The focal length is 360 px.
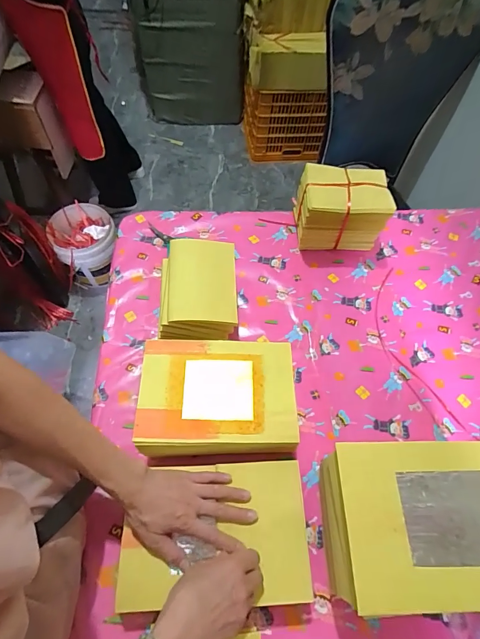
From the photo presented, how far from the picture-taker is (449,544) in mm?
380

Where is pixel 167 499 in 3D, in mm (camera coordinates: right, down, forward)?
(-92, 228, 452)

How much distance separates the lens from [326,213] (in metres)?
0.676

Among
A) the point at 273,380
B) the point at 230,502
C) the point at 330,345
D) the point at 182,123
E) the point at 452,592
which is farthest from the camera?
the point at 182,123

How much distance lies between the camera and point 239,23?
159.1cm

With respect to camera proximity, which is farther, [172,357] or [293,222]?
[293,222]

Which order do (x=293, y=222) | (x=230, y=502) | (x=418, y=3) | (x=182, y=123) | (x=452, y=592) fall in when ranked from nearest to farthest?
(x=452, y=592) → (x=230, y=502) → (x=293, y=222) → (x=418, y=3) → (x=182, y=123)

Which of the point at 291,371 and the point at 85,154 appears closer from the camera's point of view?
the point at 291,371

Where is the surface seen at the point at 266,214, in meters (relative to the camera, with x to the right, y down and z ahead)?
(0.059, -0.238, 0.807)

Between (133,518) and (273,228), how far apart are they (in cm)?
60.6

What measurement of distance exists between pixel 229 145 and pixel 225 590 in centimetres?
200.4

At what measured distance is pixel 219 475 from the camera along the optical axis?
1.619 feet

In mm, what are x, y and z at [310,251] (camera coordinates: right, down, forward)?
(151, -146, 768)

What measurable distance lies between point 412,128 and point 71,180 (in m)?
1.548

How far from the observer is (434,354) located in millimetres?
671

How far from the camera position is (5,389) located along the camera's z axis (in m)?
0.356

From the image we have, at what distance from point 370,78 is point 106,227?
3.435 feet

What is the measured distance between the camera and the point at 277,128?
175.6 cm

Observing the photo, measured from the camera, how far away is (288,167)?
1.885 meters

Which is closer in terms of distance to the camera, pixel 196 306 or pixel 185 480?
pixel 185 480

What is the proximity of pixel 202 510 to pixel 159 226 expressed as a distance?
0.584 meters

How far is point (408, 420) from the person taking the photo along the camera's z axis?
61.3 cm

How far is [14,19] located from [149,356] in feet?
4.084
